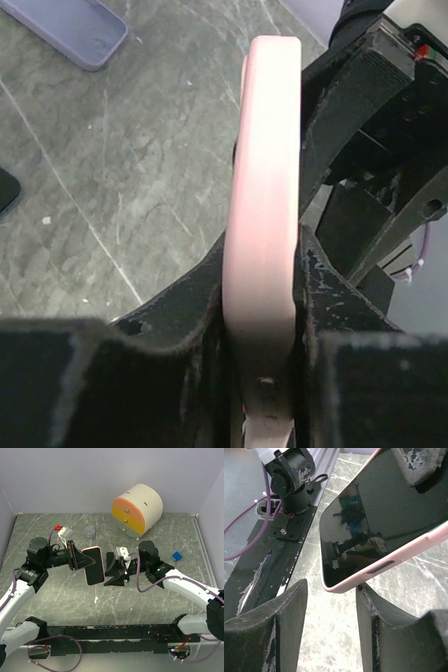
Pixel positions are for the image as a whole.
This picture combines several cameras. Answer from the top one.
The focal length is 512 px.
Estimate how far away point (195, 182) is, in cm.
50.2
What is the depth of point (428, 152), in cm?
23.0
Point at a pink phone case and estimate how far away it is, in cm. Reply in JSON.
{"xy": [261, 156], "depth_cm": 9.9}
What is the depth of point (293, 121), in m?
0.104
